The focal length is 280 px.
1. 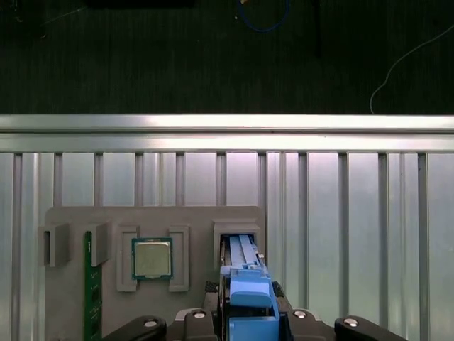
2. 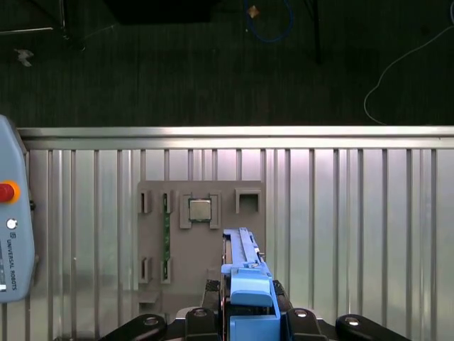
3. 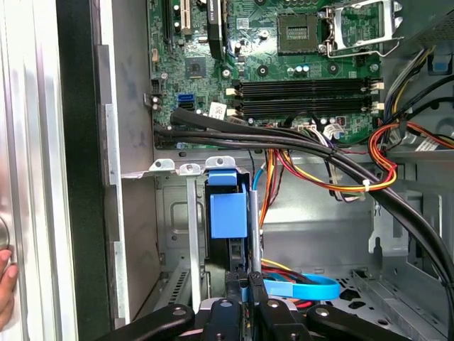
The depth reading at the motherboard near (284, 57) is 11.7in.
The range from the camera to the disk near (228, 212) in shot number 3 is 6.5in.
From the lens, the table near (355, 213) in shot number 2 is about 18.0in away.
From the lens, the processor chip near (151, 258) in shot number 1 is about 9.8in away.
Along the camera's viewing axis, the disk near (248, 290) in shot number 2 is 4.7in out.
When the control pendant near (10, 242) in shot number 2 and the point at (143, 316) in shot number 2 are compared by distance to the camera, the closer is the point at (143, 316) in shot number 2.
